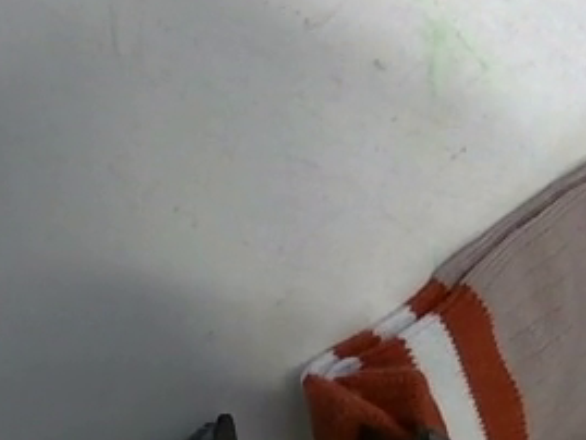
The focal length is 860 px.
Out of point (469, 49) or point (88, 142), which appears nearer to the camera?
point (88, 142)

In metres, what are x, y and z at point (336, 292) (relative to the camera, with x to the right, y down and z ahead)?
(0.008, 0.014, 0.158)

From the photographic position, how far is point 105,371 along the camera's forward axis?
0.14m

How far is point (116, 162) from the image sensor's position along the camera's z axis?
13.1 centimetres

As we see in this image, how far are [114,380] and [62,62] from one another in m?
0.05

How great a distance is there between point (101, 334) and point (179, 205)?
0.02 meters

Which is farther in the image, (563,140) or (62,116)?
(563,140)

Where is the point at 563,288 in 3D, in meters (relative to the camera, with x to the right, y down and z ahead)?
(0.062, 0.016, 0.192)

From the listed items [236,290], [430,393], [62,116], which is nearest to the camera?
[62,116]

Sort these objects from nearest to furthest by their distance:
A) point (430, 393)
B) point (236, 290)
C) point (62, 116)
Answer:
point (62, 116) < point (236, 290) < point (430, 393)

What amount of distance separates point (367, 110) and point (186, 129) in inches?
1.37

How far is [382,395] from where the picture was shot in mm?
155

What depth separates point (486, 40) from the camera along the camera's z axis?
0.17 metres

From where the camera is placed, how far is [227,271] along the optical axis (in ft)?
0.47

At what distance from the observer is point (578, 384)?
0.20 meters

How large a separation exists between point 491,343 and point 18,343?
99 millimetres

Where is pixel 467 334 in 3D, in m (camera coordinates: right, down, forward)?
(0.036, 0.024, 0.175)

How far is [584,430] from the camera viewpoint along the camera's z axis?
0.20m

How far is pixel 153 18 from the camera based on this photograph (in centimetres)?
13.0

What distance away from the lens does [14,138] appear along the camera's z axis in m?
0.12

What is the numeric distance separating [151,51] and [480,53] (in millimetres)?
66

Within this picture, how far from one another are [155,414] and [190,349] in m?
0.01

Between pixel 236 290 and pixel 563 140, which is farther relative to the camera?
pixel 563 140
